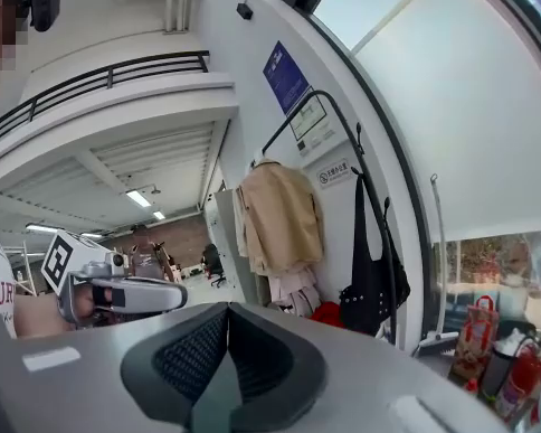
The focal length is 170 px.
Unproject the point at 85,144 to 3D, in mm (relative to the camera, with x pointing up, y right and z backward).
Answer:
(815, -1917, -1058)

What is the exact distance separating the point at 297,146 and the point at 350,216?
57.7 cm

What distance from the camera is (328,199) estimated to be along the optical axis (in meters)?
1.12

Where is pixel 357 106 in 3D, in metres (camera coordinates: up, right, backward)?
(0.546, 0.459, -0.762)

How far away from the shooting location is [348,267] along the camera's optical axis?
108.9cm

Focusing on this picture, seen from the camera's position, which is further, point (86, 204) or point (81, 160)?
point (86, 204)

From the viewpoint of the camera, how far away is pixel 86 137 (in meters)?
0.98

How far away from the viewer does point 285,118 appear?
117.4 cm

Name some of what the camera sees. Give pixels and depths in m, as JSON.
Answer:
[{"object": "coat rack", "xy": [322, 93], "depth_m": 0.652}]

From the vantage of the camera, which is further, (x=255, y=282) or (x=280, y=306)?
(x=255, y=282)

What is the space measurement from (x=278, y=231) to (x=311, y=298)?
0.62 meters

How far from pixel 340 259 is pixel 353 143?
0.78 metres

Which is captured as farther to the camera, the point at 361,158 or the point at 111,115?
the point at 111,115

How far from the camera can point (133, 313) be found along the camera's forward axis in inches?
4.97

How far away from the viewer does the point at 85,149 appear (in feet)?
3.63

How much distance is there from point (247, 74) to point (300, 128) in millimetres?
913

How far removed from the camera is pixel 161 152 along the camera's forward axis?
236.3 centimetres

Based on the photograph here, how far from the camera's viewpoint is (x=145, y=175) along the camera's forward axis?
9.090 ft
